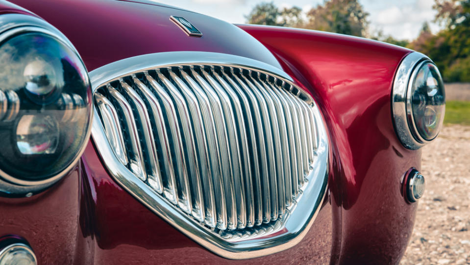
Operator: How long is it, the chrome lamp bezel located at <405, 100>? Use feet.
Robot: About 0.6 ft
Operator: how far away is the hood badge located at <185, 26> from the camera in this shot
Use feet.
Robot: About 4.2 ft
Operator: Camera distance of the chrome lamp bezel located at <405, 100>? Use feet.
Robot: About 4.5 ft
